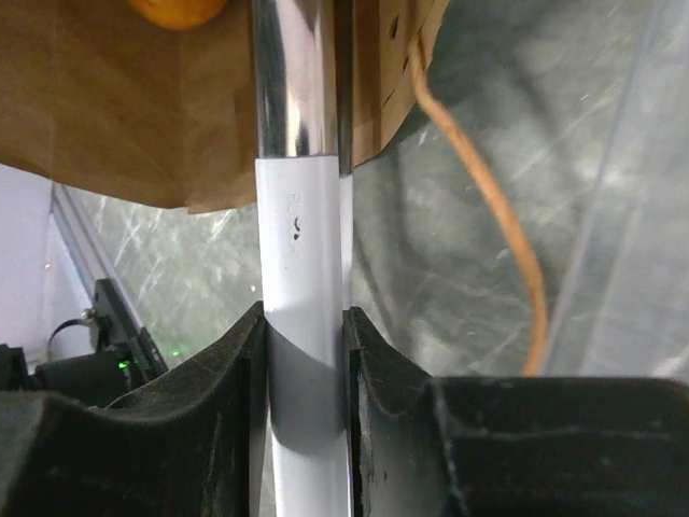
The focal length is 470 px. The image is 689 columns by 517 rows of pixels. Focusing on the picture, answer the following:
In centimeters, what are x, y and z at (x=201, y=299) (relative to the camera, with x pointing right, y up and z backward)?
(-8.6, -2.5, -28.0)

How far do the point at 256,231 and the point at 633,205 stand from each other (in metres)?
0.163

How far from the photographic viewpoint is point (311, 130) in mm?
113

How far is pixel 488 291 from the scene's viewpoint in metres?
0.143

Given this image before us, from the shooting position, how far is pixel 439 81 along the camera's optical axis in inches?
5.86

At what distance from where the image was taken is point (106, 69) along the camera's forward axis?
7.37 inches

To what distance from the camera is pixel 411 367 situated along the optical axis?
0.092 m

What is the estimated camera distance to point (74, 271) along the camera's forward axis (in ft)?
1.533

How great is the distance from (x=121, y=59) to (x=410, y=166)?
0.437 ft

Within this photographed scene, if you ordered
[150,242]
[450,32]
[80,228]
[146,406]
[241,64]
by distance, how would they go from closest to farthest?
1. [146,406]
2. [450,32]
3. [241,64]
4. [150,242]
5. [80,228]

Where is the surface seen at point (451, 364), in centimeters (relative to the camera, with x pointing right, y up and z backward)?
(3.5, -3.5, -15.4)

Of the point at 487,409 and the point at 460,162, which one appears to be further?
the point at 460,162

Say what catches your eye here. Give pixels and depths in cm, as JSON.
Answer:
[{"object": "tan bag handle", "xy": [500, 215], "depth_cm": 13.4}]

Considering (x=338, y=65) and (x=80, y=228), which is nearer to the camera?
(x=338, y=65)

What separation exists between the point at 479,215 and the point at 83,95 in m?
0.153

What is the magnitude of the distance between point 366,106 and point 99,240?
1.129ft

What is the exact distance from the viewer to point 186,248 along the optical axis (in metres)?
0.290

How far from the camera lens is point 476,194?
0.469 ft
